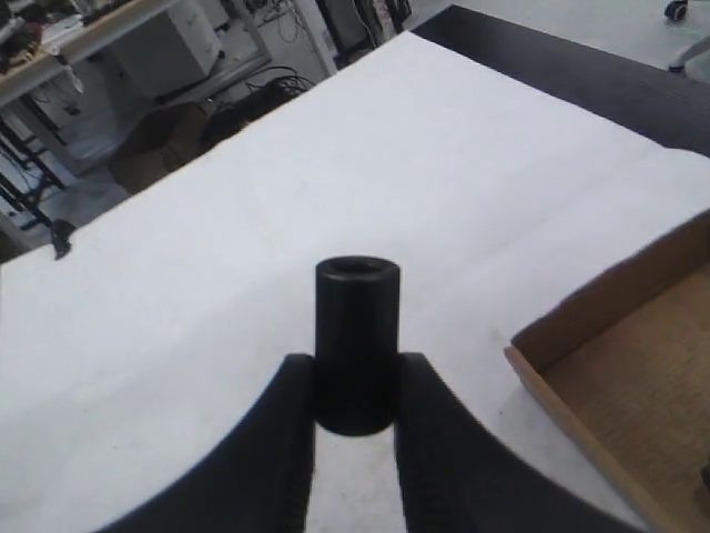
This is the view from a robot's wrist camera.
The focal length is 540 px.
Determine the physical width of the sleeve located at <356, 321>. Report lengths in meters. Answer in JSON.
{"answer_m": 0.017}
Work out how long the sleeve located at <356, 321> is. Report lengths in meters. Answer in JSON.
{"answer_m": 0.036}
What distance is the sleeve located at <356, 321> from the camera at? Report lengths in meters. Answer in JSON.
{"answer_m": 0.104}
